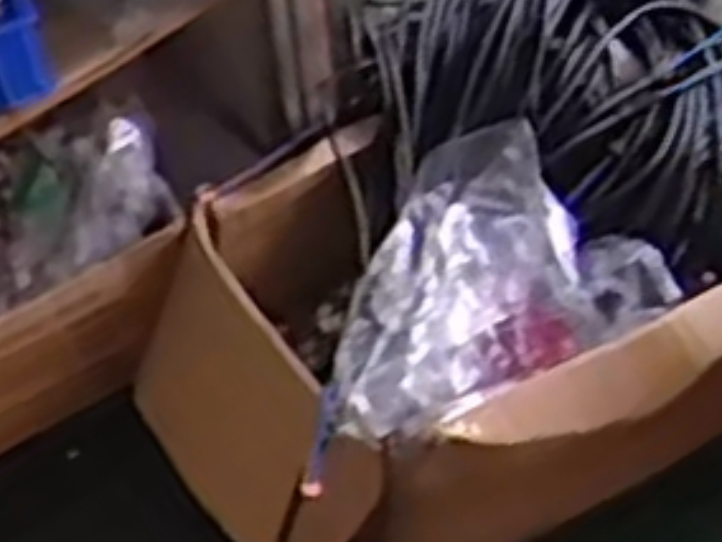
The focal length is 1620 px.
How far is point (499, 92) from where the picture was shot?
1652 millimetres

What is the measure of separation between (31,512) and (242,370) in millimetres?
299

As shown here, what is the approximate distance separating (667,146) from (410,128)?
25.9cm

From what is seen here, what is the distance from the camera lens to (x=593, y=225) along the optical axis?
5.653ft

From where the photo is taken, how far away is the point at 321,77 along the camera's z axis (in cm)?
155.1

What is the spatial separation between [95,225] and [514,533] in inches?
18.92

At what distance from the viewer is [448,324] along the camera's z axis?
1.433 metres

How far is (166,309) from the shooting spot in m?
1.495

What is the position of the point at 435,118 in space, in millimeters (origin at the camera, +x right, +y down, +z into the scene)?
(76, -154, 1643)

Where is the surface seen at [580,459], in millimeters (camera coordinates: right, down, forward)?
(199, 170, 1456)

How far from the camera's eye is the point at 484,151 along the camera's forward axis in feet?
5.053

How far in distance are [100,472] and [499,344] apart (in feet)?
1.388

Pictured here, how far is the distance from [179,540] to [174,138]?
1.759 ft

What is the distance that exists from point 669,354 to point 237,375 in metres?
0.384

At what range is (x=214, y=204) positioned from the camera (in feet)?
4.933

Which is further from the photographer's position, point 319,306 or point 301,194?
point 319,306

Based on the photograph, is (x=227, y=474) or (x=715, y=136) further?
(x=715, y=136)

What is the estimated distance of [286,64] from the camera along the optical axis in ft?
5.053

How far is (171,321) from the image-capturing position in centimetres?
149.4

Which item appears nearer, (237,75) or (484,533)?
(484,533)

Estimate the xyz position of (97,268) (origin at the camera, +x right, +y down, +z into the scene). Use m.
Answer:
(-0.233, -0.002, 1.446)
